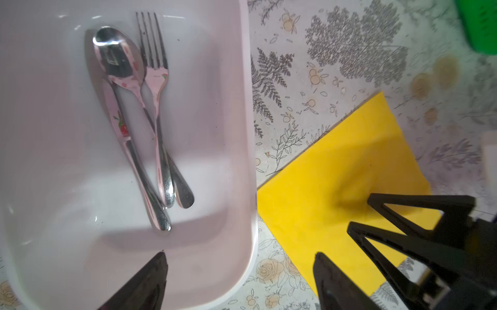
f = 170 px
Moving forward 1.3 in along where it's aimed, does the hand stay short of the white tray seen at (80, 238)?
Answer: yep
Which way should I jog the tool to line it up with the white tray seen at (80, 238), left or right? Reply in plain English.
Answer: With the gripper as reference, the white tray seen at (80, 238) sits to the left.
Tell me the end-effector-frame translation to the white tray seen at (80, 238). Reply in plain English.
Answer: The TCP reaches the white tray seen at (80, 238) after a tool-frame translation of 6.0 in left, 1.8 in down and 2.3 in forward.
